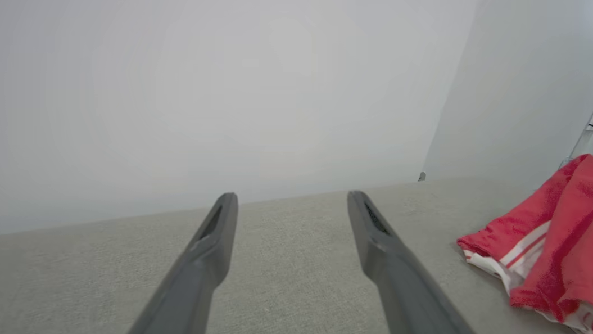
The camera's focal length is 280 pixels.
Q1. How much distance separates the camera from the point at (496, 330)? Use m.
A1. 0.223 m

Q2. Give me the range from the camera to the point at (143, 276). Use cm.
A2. 25.4 cm

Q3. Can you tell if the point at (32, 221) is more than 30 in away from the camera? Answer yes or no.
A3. no

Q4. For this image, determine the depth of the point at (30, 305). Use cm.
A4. 22.4 cm

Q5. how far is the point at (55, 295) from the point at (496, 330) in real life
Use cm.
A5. 37.7 cm

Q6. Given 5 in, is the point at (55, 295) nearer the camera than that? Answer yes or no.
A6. no

